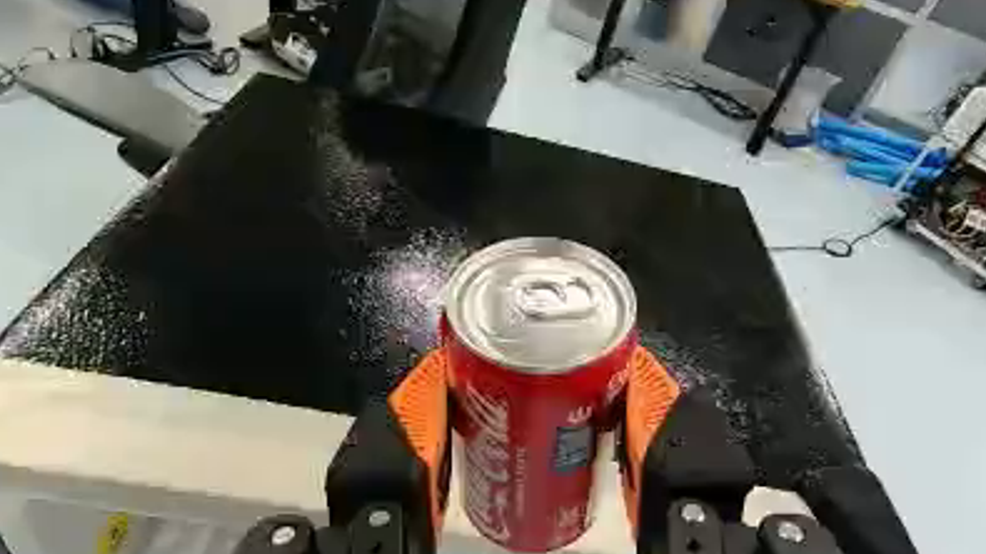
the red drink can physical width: 4.7 cm
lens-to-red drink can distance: 16.2 cm
